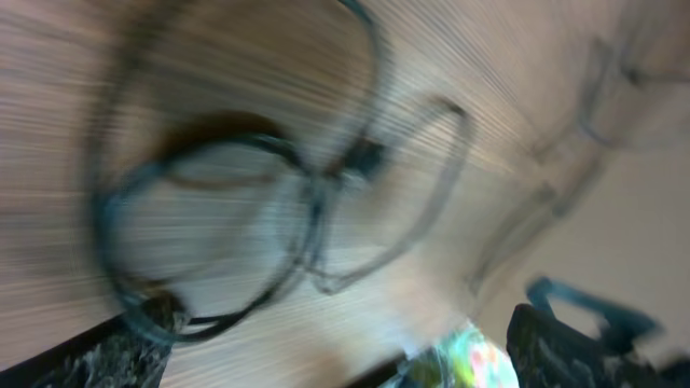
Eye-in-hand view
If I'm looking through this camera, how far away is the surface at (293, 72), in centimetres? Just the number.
12.5
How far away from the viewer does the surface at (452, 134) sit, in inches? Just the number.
9.1
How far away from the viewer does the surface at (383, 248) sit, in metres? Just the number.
0.269
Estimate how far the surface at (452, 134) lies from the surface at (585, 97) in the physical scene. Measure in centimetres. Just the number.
24.8
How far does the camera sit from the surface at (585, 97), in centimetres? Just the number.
37.6
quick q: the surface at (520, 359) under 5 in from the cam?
yes
